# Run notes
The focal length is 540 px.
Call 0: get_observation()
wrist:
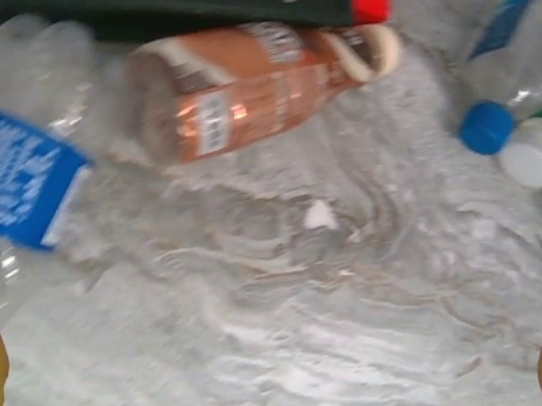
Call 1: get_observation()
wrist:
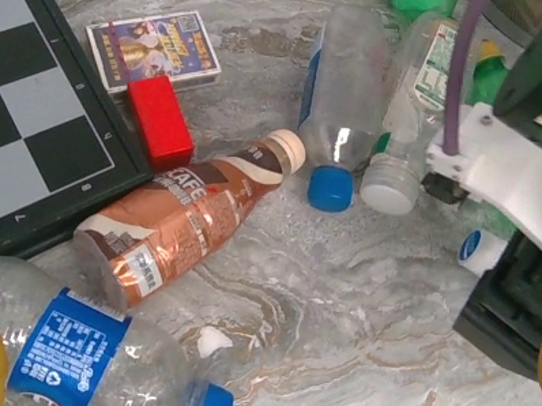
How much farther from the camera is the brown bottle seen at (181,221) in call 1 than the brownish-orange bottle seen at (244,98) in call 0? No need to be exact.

7 centimeters

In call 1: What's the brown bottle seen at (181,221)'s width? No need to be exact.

6 centimeters

